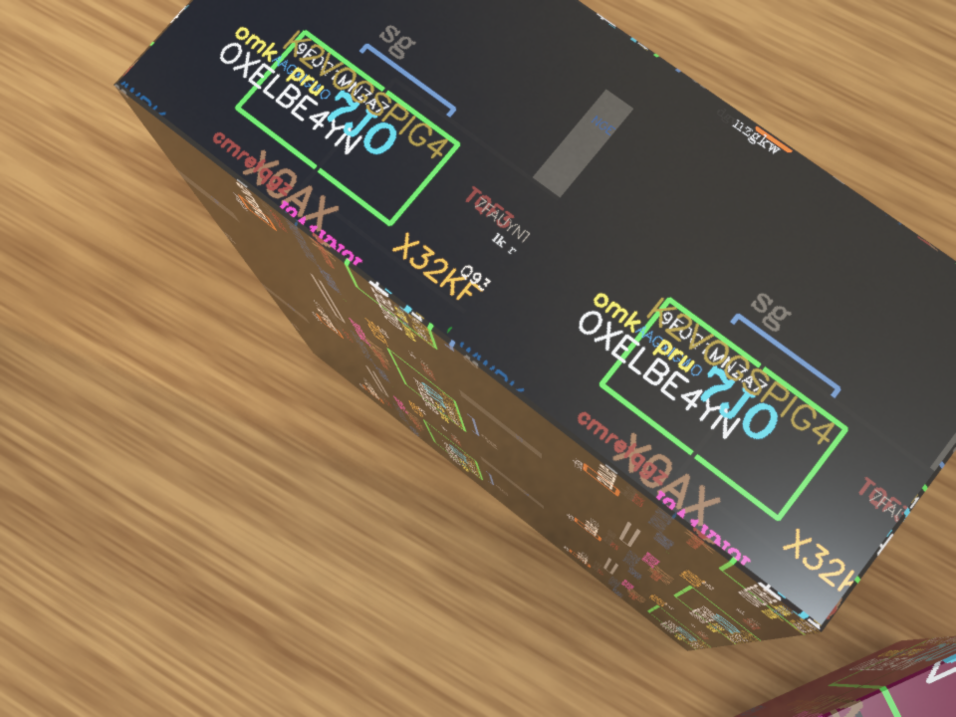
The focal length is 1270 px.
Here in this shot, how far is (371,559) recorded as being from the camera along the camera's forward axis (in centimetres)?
40.1

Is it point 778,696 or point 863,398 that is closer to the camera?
point 863,398

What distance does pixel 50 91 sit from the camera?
445 mm

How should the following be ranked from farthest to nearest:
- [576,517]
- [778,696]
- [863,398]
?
[778,696] > [576,517] > [863,398]

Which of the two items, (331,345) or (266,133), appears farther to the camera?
(331,345)

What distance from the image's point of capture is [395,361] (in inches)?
11.09

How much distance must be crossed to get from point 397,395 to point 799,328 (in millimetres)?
154

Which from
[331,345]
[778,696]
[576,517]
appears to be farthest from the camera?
[778,696]

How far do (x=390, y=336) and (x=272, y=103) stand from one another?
0.174 ft

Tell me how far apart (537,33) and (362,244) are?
4.8 cm

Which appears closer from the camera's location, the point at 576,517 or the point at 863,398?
the point at 863,398

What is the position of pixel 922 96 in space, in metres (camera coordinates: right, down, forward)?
(0.149, -0.088, 0.427)

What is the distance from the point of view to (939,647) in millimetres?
323

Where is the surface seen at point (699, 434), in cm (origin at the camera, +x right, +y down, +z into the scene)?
(3.5, 1.2, 20.4)

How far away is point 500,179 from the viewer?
0.22 metres

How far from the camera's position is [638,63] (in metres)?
0.22

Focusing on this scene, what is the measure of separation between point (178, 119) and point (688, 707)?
9.76 inches

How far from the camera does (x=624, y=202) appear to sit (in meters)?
0.21

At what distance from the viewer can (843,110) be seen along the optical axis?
0.43 metres

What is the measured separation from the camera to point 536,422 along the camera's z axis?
217mm

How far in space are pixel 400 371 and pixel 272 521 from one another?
0.13 m

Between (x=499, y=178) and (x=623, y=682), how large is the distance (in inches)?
8.59

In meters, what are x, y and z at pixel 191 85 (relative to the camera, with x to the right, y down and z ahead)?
(-0.050, -0.048, 0.224)
